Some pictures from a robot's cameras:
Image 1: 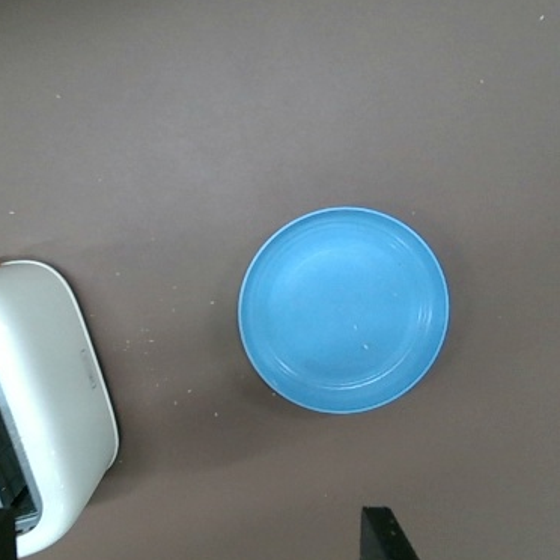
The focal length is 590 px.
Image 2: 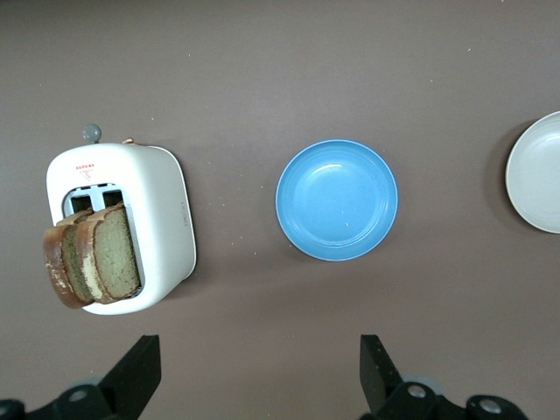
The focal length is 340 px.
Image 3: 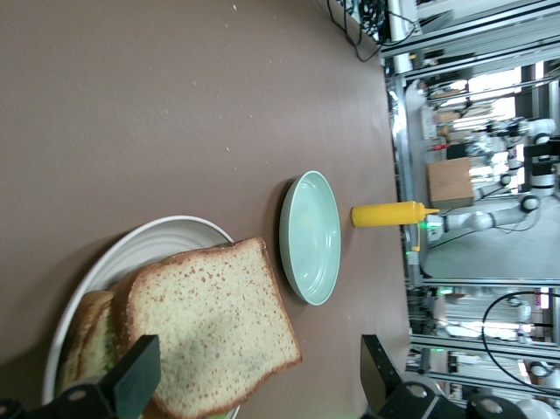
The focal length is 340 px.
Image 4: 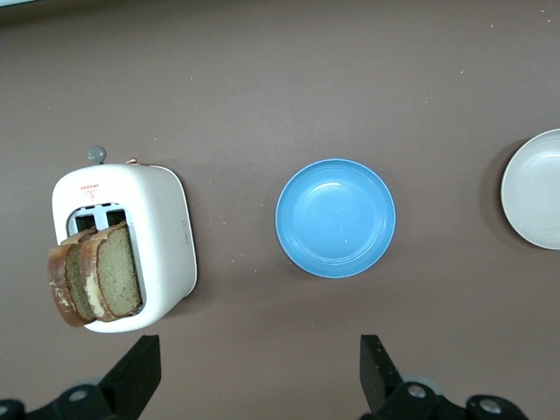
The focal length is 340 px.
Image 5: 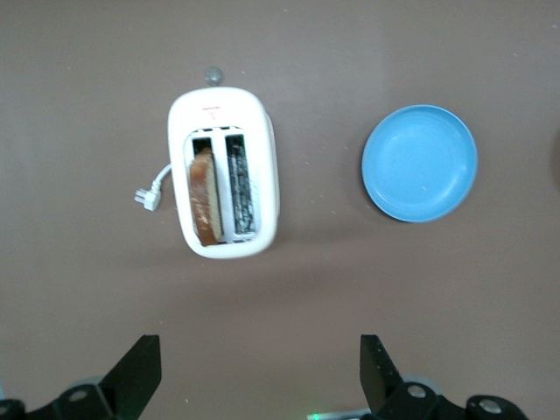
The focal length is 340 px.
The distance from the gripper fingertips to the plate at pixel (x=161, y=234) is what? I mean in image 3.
141 millimeters
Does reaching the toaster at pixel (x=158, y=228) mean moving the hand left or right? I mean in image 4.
left
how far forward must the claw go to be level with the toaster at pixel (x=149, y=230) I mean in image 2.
270 millimeters
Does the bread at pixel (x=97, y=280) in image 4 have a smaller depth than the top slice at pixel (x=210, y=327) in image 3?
no
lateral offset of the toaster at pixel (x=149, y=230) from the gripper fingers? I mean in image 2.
161 millimeters left
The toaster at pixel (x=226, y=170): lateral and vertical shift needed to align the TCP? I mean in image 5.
64 millimeters left and 93 millimeters up
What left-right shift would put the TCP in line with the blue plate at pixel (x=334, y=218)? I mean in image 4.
98 millimeters right
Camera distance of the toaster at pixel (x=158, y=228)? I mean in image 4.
455 millimeters
